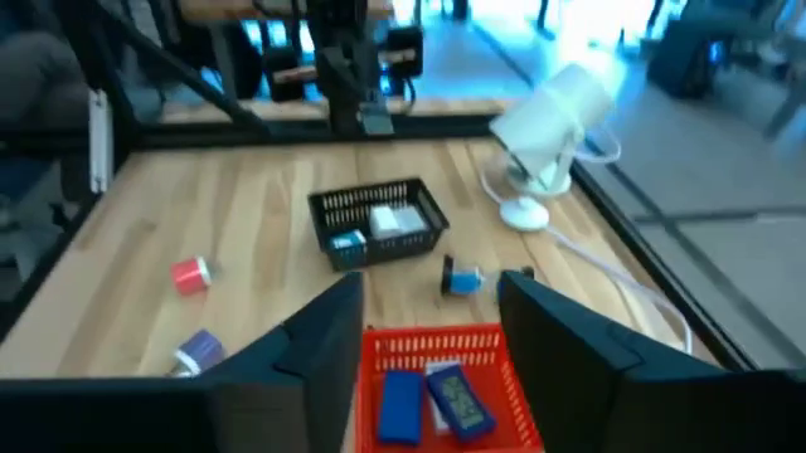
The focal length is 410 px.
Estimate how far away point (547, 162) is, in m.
0.59
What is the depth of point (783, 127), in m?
2.67
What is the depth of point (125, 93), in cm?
64.3
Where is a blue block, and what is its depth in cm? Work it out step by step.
Position in the image: (399, 405)
Edges: (381, 406), (423, 408)
Apparent size = √((423 - 381)² + (408 - 406)²) = 42 px
Real size ≈ 3.6 cm
Depth = focal length · real size / apparent size = 410 · 3.6 / 42 = 35.1 cm
